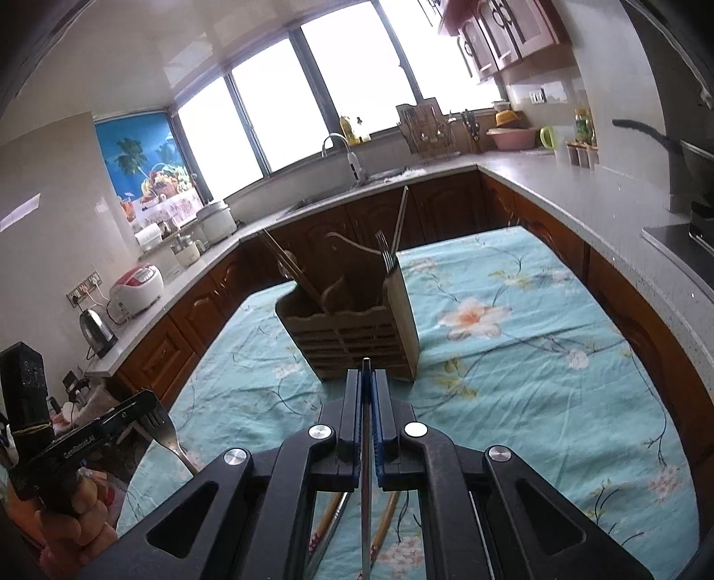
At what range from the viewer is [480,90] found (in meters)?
1.371

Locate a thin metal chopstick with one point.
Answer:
(366,446)

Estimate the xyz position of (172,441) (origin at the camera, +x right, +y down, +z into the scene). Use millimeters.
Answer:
(-174, 124, 186)

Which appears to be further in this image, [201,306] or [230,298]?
[230,298]

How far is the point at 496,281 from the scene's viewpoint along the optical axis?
1.417 ft

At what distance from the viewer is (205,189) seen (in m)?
2.037

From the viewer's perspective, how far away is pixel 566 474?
16.2cm

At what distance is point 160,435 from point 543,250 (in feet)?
2.106

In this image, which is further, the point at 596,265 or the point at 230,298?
the point at 230,298

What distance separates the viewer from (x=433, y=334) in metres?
0.387

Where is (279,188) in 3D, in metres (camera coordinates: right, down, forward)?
(-0.637, -0.901, 1.900)

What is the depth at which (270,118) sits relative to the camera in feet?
5.597

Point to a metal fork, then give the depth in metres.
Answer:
[163, 428], 0.183 metres

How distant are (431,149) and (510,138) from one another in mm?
494

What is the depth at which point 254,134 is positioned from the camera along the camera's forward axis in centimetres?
178.0

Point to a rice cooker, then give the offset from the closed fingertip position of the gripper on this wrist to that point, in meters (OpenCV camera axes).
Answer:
(136, 286), offset (-1.092, -0.133, 0.868)

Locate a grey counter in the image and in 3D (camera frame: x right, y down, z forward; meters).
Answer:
[580, 196], at (0.539, -0.270, 0.481)

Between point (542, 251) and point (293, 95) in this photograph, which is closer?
point (542, 251)

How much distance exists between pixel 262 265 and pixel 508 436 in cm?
163.8

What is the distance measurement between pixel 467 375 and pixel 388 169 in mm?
1715

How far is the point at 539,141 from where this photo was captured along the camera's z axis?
1167 millimetres

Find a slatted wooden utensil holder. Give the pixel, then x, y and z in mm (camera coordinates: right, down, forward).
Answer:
(357, 339), at (-6, 39, 317)
